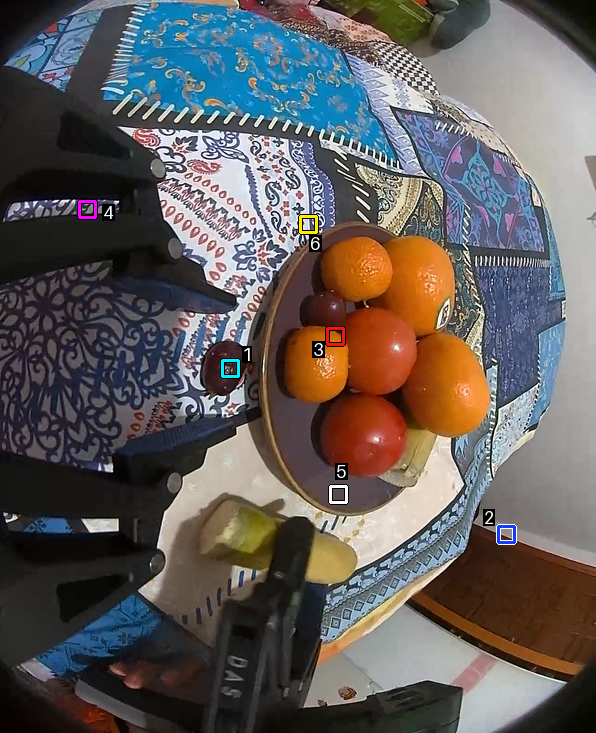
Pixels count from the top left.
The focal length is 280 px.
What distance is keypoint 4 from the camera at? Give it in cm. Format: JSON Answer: {"estimate_cm": 7.9}
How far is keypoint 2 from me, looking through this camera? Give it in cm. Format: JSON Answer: {"estimate_cm": 137.2}
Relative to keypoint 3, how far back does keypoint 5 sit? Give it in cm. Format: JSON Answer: {"estimate_cm": 3.6}
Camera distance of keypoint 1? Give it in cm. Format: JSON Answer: {"estimate_cm": 11.7}
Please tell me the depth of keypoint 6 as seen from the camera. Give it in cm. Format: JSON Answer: {"estimate_cm": 14.8}
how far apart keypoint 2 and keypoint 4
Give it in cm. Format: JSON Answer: {"estimate_cm": 242.7}
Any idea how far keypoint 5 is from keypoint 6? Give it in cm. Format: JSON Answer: {"estimate_cm": 16.1}
